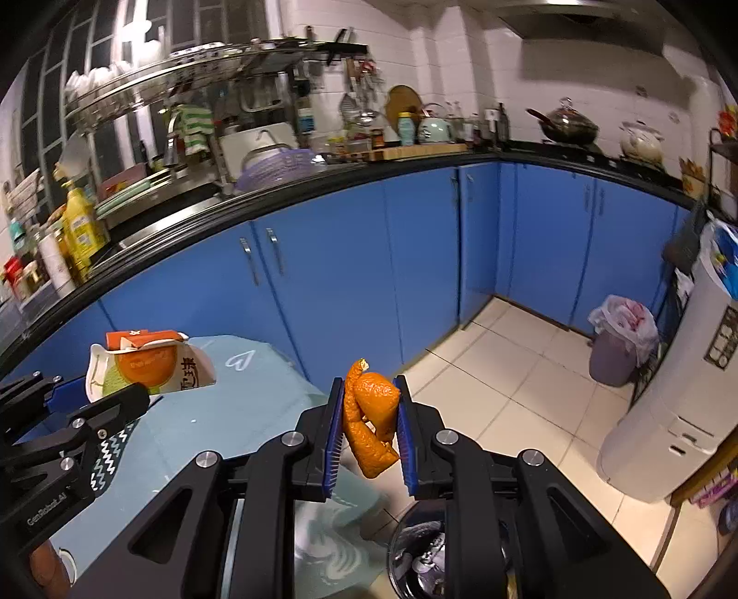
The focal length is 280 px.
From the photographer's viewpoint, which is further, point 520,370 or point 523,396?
point 520,370

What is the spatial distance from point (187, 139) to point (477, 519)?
0.946 meters

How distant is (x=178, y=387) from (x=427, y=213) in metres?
0.884

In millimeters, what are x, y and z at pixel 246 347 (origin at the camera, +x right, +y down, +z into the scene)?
(-199, 55, 428)

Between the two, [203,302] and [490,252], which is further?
[490,252]

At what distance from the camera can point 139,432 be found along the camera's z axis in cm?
28.5

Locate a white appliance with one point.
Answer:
(678,406)

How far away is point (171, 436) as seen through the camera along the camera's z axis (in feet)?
0.925

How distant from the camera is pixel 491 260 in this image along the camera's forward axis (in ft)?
4.218

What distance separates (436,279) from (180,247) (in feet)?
2.795

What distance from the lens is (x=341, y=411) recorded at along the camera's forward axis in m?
0.102

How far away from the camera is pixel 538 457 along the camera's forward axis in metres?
0.064

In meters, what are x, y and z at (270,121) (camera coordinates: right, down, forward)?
(-0.396, -0.778, 0.907)

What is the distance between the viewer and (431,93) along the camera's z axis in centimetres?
122.9

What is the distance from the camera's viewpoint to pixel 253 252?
568 millimetres

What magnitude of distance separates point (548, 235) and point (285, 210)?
107.9 cm

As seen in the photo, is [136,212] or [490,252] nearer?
[136,212]

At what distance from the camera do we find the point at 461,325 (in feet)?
4.253

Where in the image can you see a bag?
(643, 331)
